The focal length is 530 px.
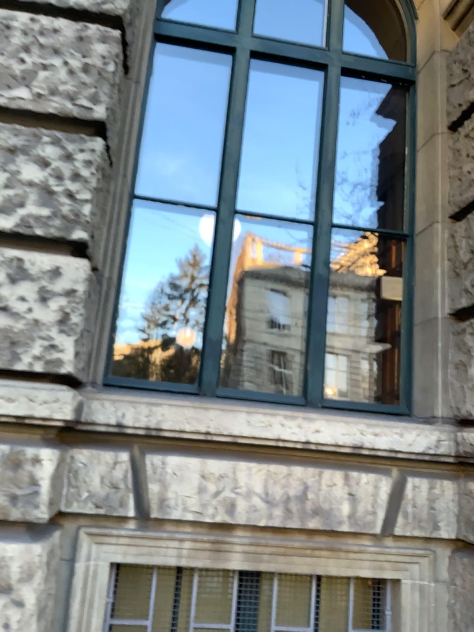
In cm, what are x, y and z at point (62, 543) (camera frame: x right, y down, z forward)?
(-68, 91, 206)

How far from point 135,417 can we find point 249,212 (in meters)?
1.32

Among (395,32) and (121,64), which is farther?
(395,32)

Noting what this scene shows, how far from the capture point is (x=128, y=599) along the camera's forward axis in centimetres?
227

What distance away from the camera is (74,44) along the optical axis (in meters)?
2.20

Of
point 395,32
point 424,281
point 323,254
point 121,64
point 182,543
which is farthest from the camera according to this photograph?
point 395,32

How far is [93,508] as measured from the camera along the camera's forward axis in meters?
2.14

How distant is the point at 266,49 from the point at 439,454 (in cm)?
241

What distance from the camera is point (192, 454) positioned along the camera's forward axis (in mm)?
2234

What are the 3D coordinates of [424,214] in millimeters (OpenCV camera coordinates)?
(983, -493, 2764)

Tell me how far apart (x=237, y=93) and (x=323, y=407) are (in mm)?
1797

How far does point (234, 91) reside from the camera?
117 inches

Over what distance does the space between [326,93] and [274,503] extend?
7.32 ft

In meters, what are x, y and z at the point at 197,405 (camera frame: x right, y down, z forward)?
(-0.17, 0.41, 2.29)

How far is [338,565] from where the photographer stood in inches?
91.0

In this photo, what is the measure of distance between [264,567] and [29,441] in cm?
115

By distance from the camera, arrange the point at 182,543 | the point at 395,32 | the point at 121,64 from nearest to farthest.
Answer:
the point at 182,543, the point at 121,64, the point at 395,32

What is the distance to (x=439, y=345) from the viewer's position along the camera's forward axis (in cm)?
255

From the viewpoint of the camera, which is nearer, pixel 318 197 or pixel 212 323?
pixel 212 323

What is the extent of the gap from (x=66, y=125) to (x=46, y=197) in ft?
1.09

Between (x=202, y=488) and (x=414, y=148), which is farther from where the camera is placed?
(x=414, y=148)

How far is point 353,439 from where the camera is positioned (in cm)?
230

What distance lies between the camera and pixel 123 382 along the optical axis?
2.43 metres
